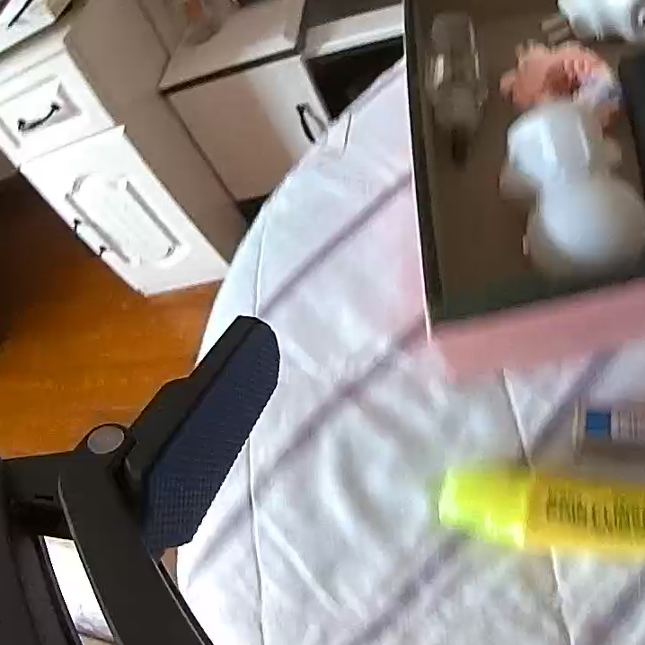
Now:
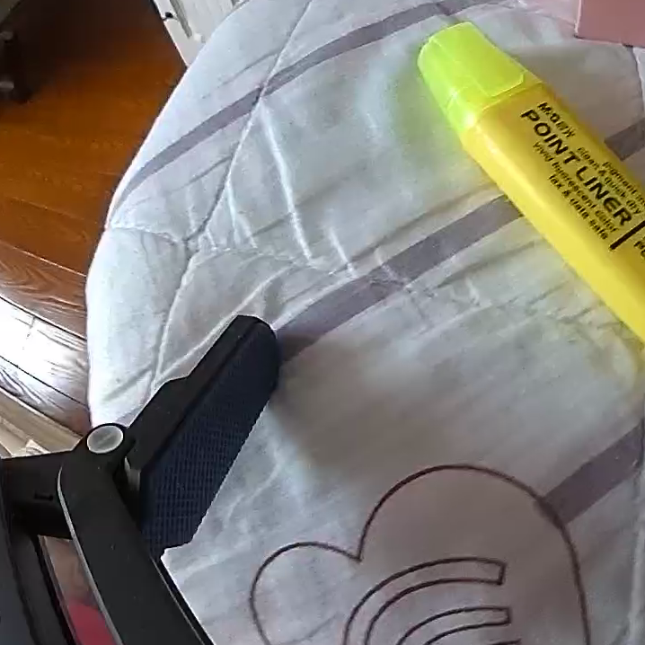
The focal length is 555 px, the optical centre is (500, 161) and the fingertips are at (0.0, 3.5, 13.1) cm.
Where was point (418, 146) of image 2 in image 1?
[375, 524]
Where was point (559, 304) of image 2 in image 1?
[499, 605]
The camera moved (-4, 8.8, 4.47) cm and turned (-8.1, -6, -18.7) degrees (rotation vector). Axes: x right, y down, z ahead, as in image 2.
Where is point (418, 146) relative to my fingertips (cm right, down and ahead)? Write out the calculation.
In image 1: (375, 524)
Lens distortion: too large to triangulate
Estimated depth: about 13.4 cm
Right of the camera = (x - centre x) * depth / focal length = (418 - 500) * 13.4 / 555 = -2.0 cm
Down from the camera = (y - centre y) * depth / focal length = (146 - 161) * 13.4 / 555 = -0.4 cm
From the fingertips = (right, down, depth) - fingertips = (-2.0, -0.4, 13.4) - (0.0, 3.5, 13.1) = (-2.0, -3.9, 0.3) cm
Is that point where the fingertips would close? no
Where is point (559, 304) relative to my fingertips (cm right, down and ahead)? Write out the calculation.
In image 1: (499, 605)
Lens distortion: too large to triangulate
Estimated depth: about 11.2 cm
Right of the camera = (x - centre x) * depth / focal length = (559 - 500) * 11.2 / 555 = 1.2 cm
Down from the camera = (y - centre y) * depth / focal length = (304 - 161) * 11.2 / 555 = 2.9 cm
From the fingertips = (right, down, depth) - fingertips = (1.2, 2.9, 11.2) - (0.0, 3.5, 13.1) = (1.2, -0.6, -1.9) cm
Is that point where the fingertips would close? yes
